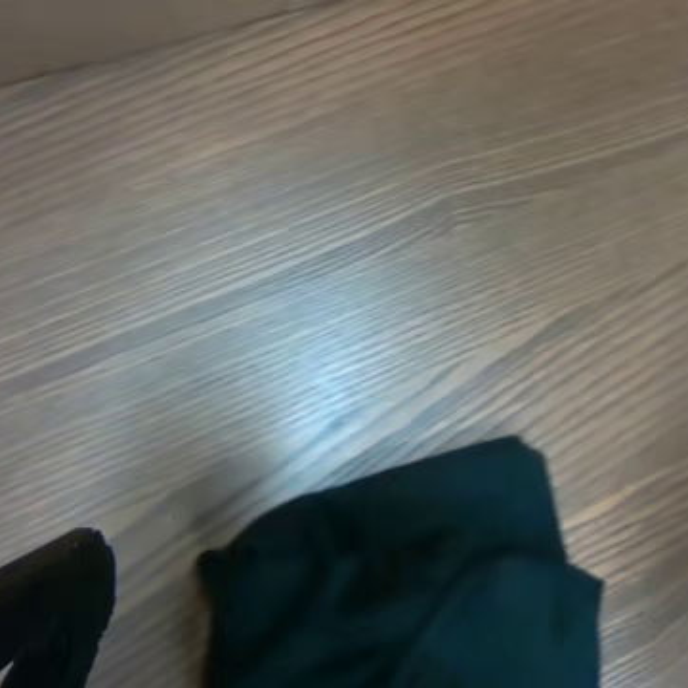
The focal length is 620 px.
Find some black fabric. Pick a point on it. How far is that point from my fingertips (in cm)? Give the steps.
Where the fingertips would meet: pixel (407, 565), depth ≈ 9.5 cm
Black fabric: pixel (400, 583), depth ≈ 33.7 cm
Ahead = object depth - fingertip depth = 33.7 - 9.5 = 24.2 cm
Right of the fingertips ≈ -0.6 cm
Down from the fingertips ≈ 9.6 cm
Distance = √(ahead² + right² + down²) = √(24.2² + (-0.6)² + 9.6²) = 26.0 cm
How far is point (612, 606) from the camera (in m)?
0.391
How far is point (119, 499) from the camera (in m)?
0.338
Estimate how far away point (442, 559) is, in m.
0.348
